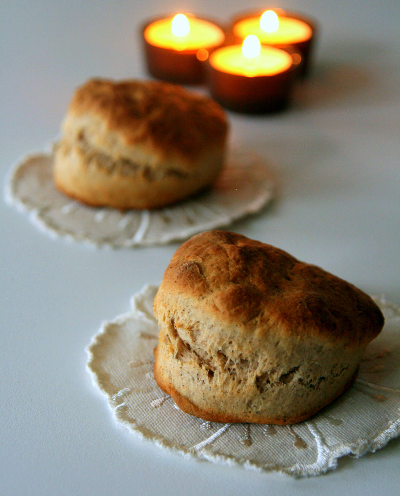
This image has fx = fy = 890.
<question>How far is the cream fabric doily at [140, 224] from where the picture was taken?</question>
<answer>Depth: 36.0 cm.</answer>
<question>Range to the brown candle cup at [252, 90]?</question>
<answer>It's about 44.5 cm away.</answer>
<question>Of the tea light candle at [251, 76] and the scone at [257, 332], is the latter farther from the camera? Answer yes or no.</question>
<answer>no</answer>
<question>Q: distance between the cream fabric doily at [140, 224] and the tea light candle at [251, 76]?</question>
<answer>Approximately 11.8 cm.</answer>
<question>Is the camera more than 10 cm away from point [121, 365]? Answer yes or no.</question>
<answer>yes</answer>
